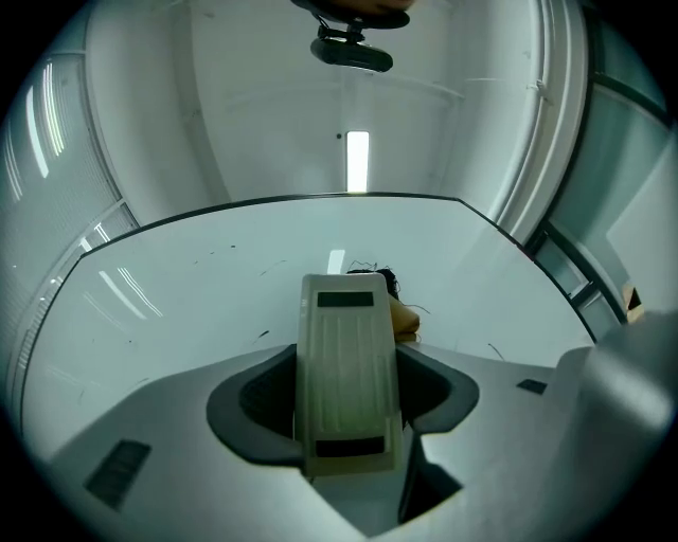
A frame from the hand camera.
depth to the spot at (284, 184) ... 160 centimeters.
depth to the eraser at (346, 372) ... 8 centimeters.
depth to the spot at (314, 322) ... 9 centimeters.
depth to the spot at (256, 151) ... 129 centimeters.
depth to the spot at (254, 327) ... 12 centimeters.
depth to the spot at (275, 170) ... 148 centimeters.
